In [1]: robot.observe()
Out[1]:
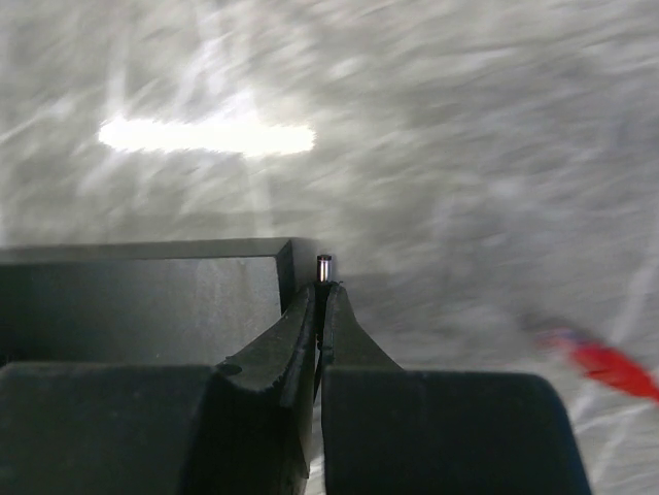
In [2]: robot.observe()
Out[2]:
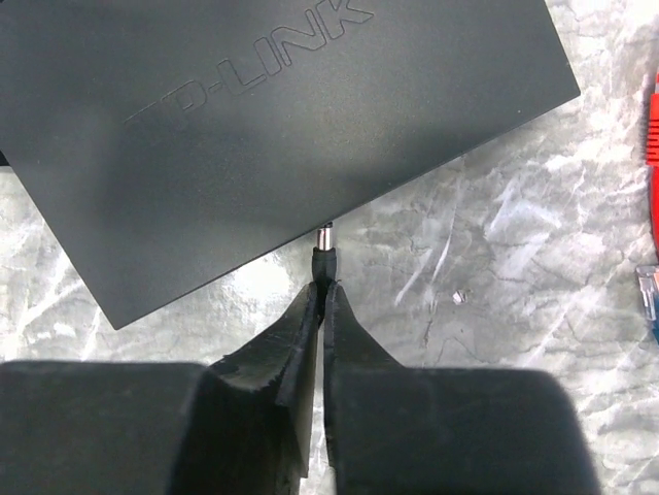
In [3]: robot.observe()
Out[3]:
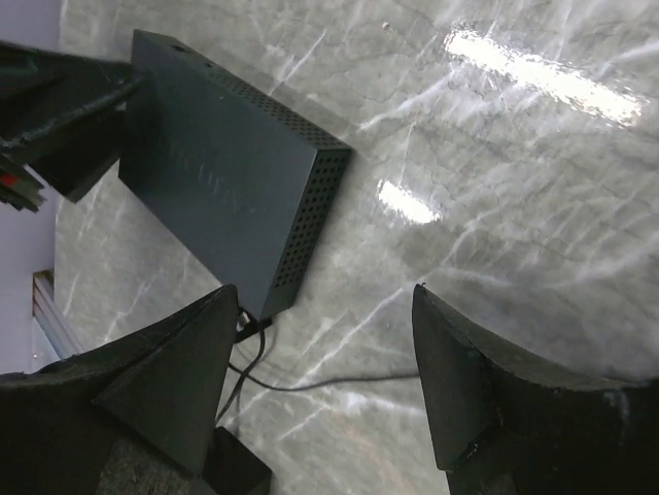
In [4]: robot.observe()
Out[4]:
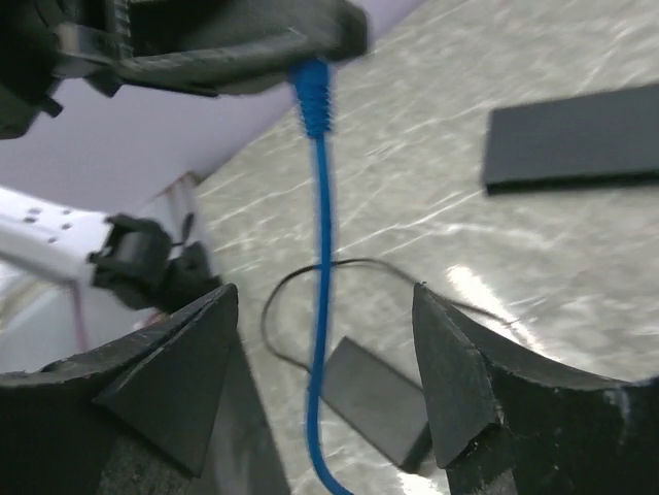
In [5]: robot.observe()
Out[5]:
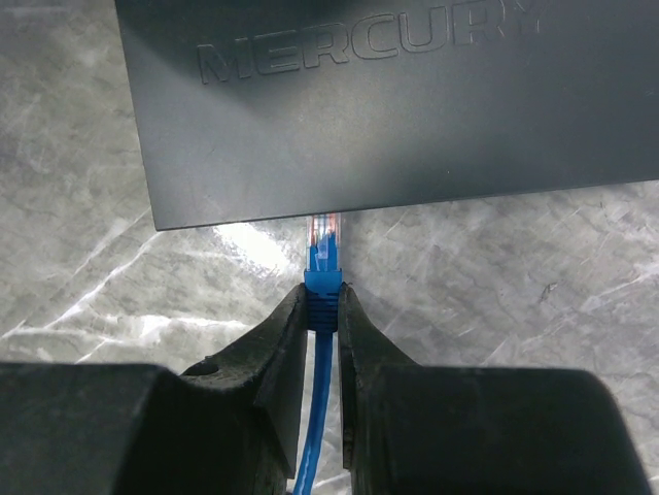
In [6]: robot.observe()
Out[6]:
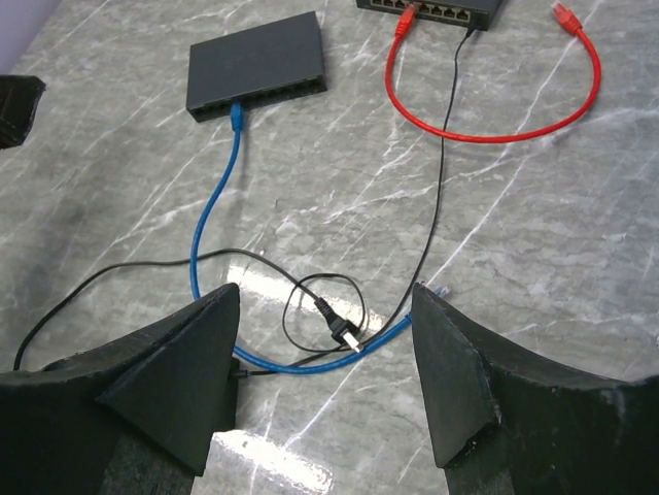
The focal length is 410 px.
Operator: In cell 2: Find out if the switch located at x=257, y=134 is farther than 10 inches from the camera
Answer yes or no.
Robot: No.
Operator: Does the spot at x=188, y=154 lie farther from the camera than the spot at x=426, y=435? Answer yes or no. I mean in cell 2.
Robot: Yes.
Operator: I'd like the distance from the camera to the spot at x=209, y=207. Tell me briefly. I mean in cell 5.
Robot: I'd say 5.2 inches.
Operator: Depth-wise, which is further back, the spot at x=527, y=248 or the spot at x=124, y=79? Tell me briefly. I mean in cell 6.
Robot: Probably the spot at x=124, y=79.
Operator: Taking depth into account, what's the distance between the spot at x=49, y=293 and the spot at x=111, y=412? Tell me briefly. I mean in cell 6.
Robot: Just about 17.9 inches.
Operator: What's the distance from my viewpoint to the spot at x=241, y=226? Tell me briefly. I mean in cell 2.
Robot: The spot at x=241, y=226 sits about 4.8 inches away.
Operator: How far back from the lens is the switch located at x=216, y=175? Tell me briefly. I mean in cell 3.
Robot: I'd say 8.3 inches.
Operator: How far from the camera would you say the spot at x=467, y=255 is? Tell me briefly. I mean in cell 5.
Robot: Looks like 5.9 inches.
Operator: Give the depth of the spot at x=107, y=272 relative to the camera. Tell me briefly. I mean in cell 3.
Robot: Roughly 15.2 inches from the viewpoint.
